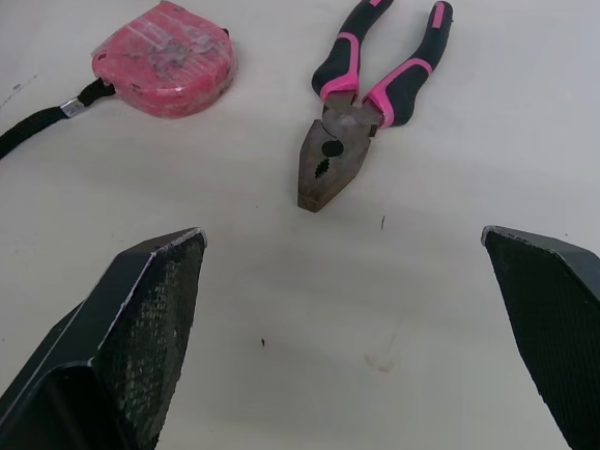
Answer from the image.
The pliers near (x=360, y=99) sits 20.3 centimetres from the camera.
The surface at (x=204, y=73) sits 19.4 centimetres from the camera.
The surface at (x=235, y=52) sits 21.9 centimetres from the camera.
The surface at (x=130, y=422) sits 6.2 centimetres from the camera.
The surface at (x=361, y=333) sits 14.2 centimetres from the camera.
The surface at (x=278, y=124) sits 19.1 centimetres from the camera.
